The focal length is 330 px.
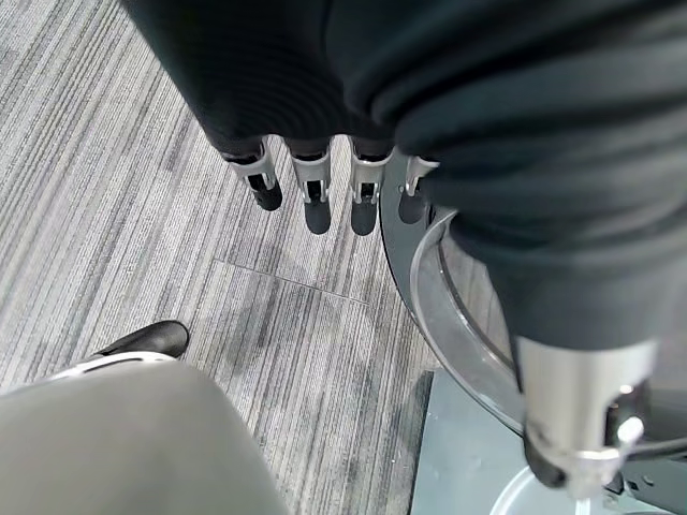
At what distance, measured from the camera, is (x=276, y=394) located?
0.55 metres

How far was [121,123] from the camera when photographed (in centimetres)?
52.4

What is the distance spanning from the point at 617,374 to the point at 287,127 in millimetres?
94

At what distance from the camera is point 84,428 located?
16.1cm

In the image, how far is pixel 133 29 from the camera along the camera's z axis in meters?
0.55

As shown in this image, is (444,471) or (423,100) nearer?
(423,100)

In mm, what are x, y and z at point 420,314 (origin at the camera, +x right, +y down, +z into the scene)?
(70, 39, 341)

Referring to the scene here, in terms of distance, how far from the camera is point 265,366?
547 millimetres

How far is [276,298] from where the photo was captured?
57.0 centimetres

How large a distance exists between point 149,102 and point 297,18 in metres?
0.64

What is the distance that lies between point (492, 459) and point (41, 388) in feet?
1.60

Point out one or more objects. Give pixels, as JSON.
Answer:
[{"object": "floor", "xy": [161, 160]}]

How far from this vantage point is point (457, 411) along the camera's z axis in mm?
536

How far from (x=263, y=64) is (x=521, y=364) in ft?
0.27

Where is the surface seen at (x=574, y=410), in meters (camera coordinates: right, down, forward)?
(0.049, 0.030, 0.074)

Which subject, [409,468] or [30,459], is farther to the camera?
[409,468]

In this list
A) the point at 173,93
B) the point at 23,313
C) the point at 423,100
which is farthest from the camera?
the point at 173,93

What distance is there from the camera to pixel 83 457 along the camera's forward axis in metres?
0.15
